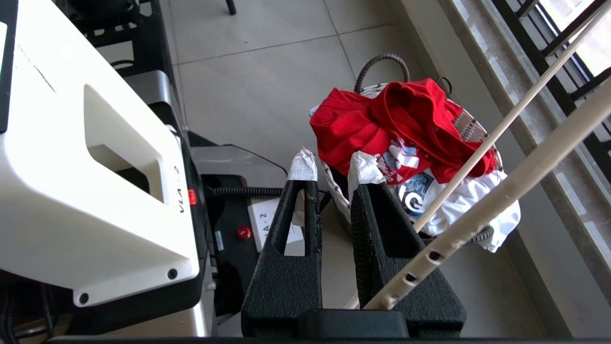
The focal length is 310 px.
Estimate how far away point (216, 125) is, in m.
1.05
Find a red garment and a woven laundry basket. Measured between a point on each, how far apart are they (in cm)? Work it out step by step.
Red garment: pixel (410, 113), depth: about 62.2 cm
Woven laundry basket: pixel (471, 130), depth: about 67.4 cm
Offset across the image: about 15.3 cm
Depth offset = 67.4 - 62.2 = 5.2 cm
Distance = sqrt(offset across the image^2 + depth offset^2) = sqrt(15.3^2 + 5.2^2) = 16.2 cm
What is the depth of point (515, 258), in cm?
87.7
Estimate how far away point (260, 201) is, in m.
0.69
